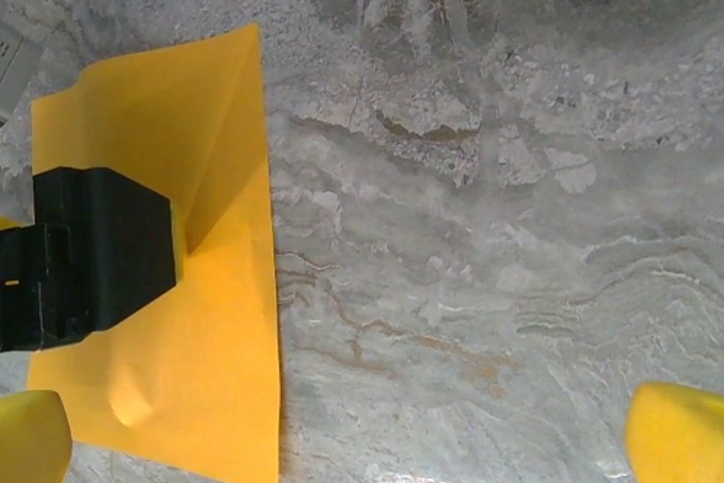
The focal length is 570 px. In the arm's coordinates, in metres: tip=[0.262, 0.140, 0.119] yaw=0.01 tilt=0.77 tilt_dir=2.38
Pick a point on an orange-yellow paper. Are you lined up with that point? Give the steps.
Orange-yellow paper: at (173, 387)
Spot straight below the gripper: (537, 326)
Error right in the picture ≈ -0.175 m
Error up in the picture ≈ -0.042 m
Picture right, in the arm's axes = (cos(yaw), sin(yaw)) = (cos(0.01), sin(0.01)) = (1.000, 0.010)
Picture up, in the arm's axes = (-sin(yaw), cos(yaw)) = (-0.010, 1.000)
Move = error right · picture right + error up · picture up = -0.175 · (1.000, 0.010) + (-0.042) · (-0.010, 1.000) = (-0.175, -0.044) m
New position = tip + move = (0.262, 0.140) + (-0.175, -0.044) = (0.087, 0.096) m
Distance to move = √((-0.175)² + (-0.044)²) = 0.180 m
Lined up (within 0.02 m)? 0.180 ≥ 0.02, so no
